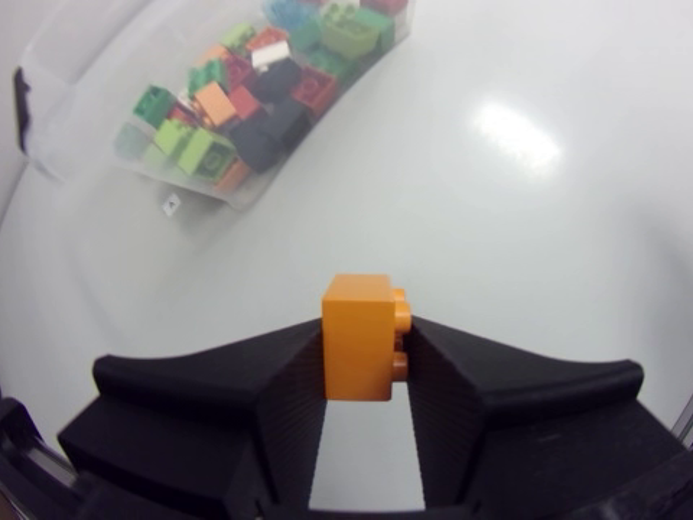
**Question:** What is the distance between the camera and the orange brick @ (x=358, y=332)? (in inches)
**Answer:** 3.3 in from the camera.

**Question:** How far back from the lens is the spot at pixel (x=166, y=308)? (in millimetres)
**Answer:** 251 mm.

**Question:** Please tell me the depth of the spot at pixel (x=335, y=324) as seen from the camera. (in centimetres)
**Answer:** Somewhere near 8.4 cm.

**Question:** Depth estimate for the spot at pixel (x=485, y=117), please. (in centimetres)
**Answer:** The depth is 22.3 cm.

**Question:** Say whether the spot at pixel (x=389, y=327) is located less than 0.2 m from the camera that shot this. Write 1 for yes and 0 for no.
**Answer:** 1

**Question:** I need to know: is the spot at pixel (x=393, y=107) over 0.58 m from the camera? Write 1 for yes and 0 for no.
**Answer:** 0

